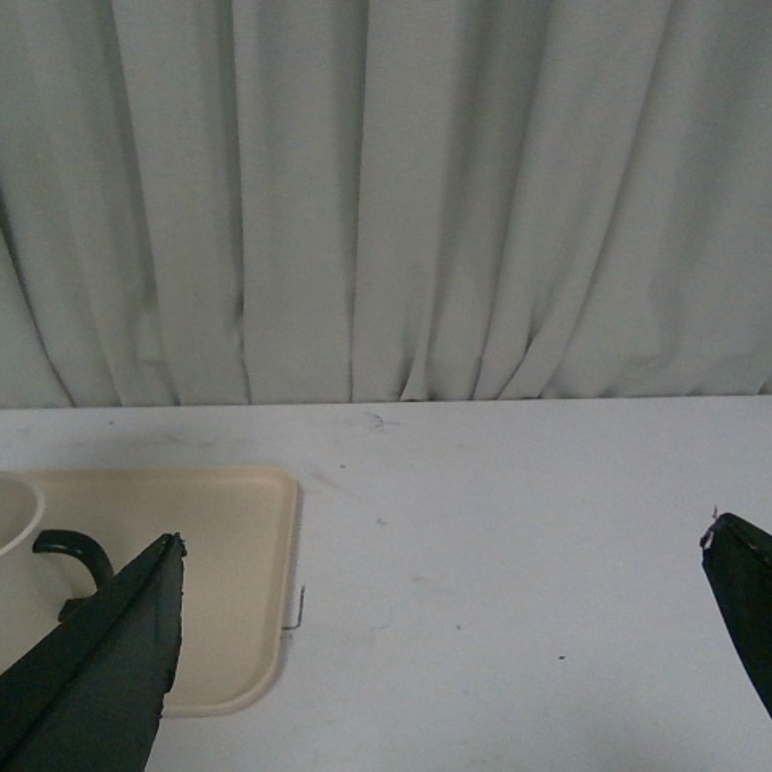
Q: If the hand keeps moving straight where it points, how far until the fingertips are level with the mug? Write numbers in words.
A: Seventeen centimetres
Q: How far should the hand move laterally to line up with the mug? Write numbers in words.
A: Left twenty-one centimetres
